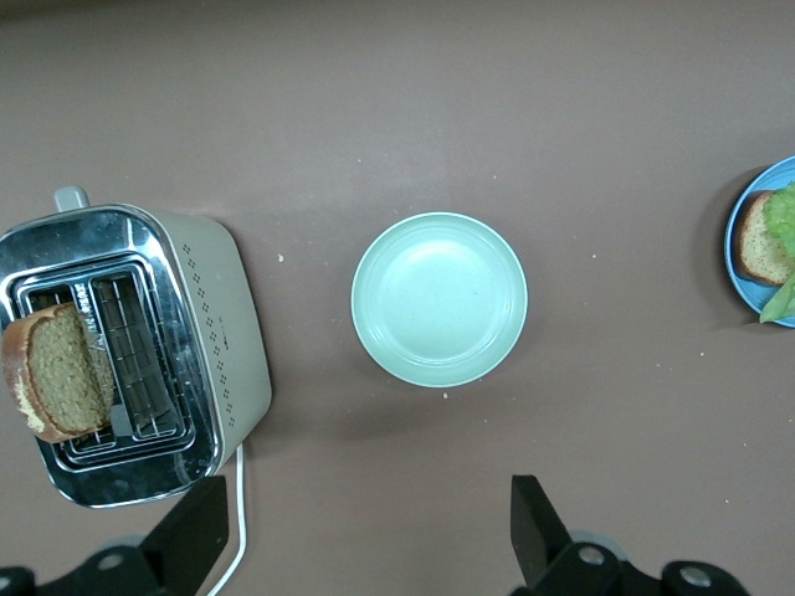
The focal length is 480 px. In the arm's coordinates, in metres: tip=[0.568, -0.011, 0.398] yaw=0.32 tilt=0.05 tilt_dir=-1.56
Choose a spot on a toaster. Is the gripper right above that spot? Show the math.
Toaster: pixel (155, 284)
Spot straight below the gripper: (398, 310)
Error right in the image ≈ -0.188 m
Error up in the image ≈ 0.051 m
Image right, in the arm's axes = (cos(yaw), sin(yaw)) = (cos(0.32), sin(0.32)) = (0.949, 0.315)
Image up, in the arm's axes = (-sin(yaw), cos(yaw)) = (-0.315, 0.949)
Move = error right * image right + error up * image up = -0.188 * (0.949, 0.315) + 0.051 * (-0.315, 0.949) = (-0.194, -0.011) m
New position = tip + move = (0.568, -0.011) + (-0.194, -0.011) = (0.374, -0.022) m
Length of the move = sqrt((-0.194)^2 + (-0.011)^2) = 0.194 m
Lined up (within 0.02 m)? 0.194 >= 0.02, so no
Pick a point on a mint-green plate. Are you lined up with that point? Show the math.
Mint-green plate: pixel (440, 286)
Spot straight below the gripper: (398, 310)
Error right in the image ≈ 0.048 m
Error up in the image ≈ 0.028 m
Image right, in the arm's axes = (cos(yaw), sin(yaw)) = (cos(0.32), sin(0.32)) = (0.949, 0.315)
Image up, in the arm's axes = (-sin(yaw), cos(yaw)) = (-0.315, 0.949)
Move = error right * image right + error up * image up = 0.048 * (0.949, 0.315) + 0.028 * (-0.315, 0.949) = (0.037, 0.042) m
New position = tip + move = (0.568, -0.011) + (0.037, 0.042) = (0.605, 0.031) m
Length of the move = sqrt(0.037^2 + 0.042^2) = 0.056 m
Lined up (within 0.02 m)? 0.056 >= 0.02, so no
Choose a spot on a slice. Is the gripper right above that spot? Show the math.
Slice: pixel (62, 394)
Spot straight below the gripper: (398, 310)
Error right in the image ≈ -0.255 m
Error up in the image ≈ -0.030 m
Image right, in the arm's axes = (cos(yaw), sin(yaw)) = (cos(0.32), sin(0.32)) = (0.949, 0.315)
Image up, in the arm's axes = (-sin(yaw), cos(yaw)) = (-0.315, 0.949)
Move = error right * image right + error up * image up = -0.255 * (0.949, 0.315) + (-0.030) * (-0.315, 0.949) = (-0.233, -0.109) m
New position = tip + move = (0.568, -0.011) + (-0.233, -0.109) = (0.335, -0.120) m
Length of the move = sqrt((-0.233)^2 + (-0.109)^2) = 0.257 m
Lined up (within 0.02 m)? 0.257 >= 0.02, so no
